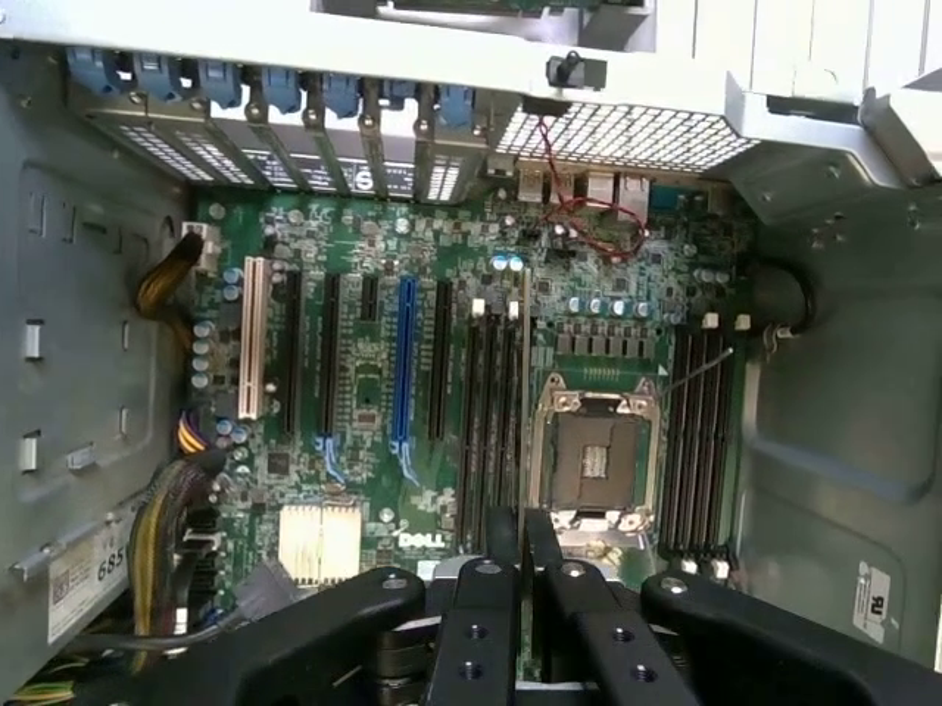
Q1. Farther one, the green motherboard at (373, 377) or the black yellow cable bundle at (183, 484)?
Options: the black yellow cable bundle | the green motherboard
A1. the green motherboard

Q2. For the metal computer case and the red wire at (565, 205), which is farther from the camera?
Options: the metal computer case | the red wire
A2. the red wire

